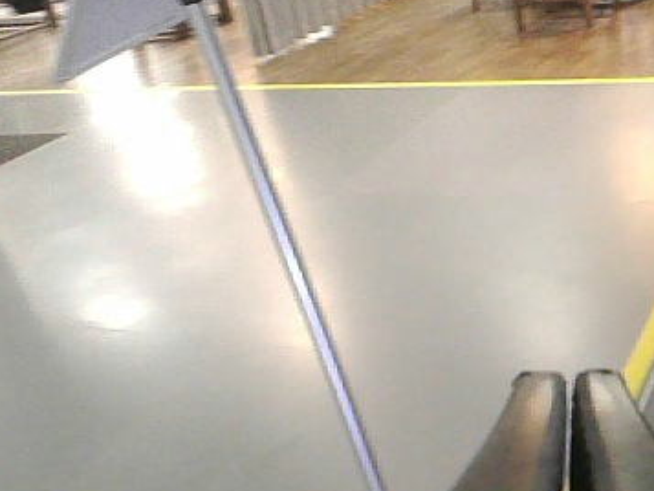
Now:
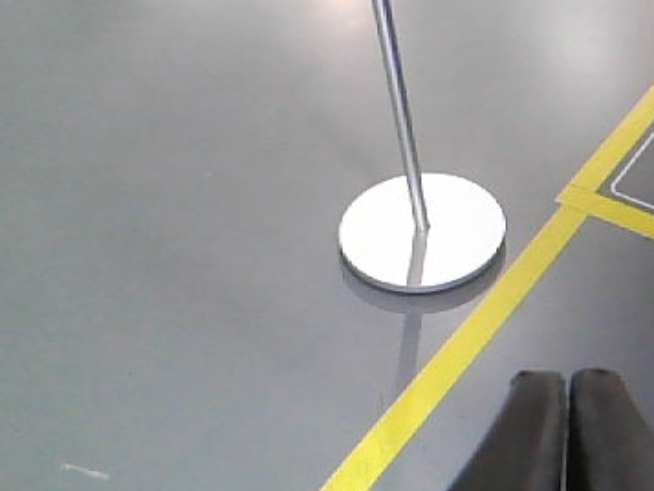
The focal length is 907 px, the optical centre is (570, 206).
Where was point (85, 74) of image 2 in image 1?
out of view
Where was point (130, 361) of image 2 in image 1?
out of view
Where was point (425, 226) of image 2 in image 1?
out of view
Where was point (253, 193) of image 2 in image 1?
out of view
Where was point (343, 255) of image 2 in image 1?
out of view
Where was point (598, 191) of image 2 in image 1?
out of view
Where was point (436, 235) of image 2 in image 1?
out of view
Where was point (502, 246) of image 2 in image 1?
out of view
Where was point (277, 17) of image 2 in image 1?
[245, 399]
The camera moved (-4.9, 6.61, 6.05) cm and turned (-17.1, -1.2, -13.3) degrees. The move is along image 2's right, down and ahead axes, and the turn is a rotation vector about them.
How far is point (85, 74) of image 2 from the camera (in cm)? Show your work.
Same point in image 1: out of view, so can't triangulate
Estimated depth ≈ 194.2 cm
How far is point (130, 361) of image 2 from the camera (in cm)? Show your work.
Same point in image 1: out of view, so can't triangulate
Estimated depth ≈ 135.7 cm
